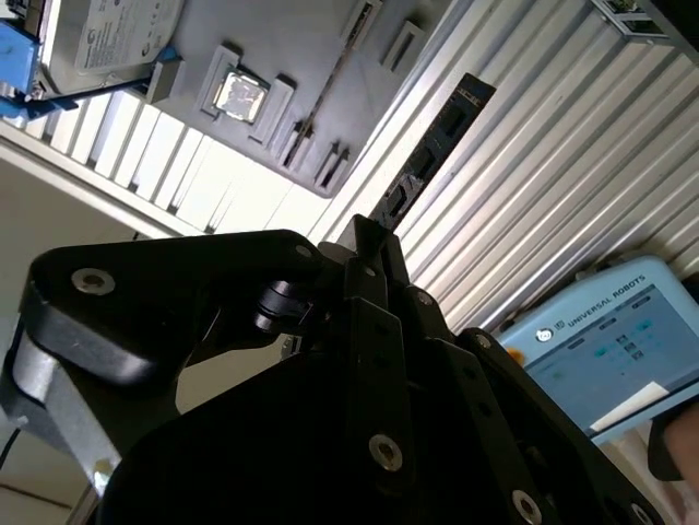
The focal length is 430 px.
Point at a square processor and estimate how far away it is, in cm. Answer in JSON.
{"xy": [241, 95], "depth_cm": 34.2}
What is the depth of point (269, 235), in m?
0.11
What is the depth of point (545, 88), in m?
0.35
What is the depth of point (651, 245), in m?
0.42
